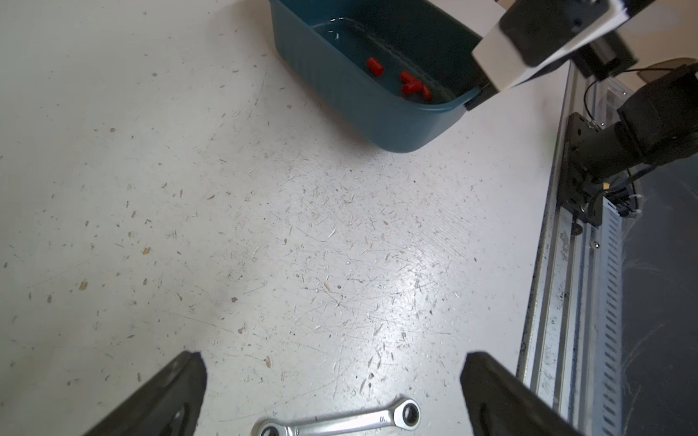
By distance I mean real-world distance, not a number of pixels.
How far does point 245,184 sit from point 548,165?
44.1cm

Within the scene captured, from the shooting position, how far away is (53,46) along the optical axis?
9.40 inches

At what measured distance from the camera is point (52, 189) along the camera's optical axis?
0.207m

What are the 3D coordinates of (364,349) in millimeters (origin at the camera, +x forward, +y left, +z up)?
(253, -13, -111)

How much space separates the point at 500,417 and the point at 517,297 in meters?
0.298

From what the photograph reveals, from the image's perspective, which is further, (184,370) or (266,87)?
(266,87)

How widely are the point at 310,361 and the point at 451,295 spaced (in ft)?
0.529

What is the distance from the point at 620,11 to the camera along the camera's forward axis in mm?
168

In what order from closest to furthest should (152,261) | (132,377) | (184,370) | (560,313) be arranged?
(184,370)
(132,377)
(152,261)
(560,313)

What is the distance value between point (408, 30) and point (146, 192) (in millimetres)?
352

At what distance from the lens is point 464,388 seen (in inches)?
3.94

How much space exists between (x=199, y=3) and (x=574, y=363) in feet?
1.900

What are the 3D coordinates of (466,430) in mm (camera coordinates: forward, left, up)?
(264, -107, -183)

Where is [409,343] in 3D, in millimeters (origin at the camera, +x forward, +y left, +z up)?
(270, -56, -112)

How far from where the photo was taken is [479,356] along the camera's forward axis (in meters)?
0.092

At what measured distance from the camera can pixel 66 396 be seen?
0.177 meters

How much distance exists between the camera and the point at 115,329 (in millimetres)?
196

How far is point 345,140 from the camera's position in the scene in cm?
31.8

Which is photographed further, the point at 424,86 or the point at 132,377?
the point at 424,86

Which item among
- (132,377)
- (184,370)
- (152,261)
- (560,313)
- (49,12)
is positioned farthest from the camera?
(560,313)

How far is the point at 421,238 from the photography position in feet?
1.023

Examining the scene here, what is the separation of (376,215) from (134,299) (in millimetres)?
226

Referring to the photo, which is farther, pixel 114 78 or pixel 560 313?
pixel 560 313
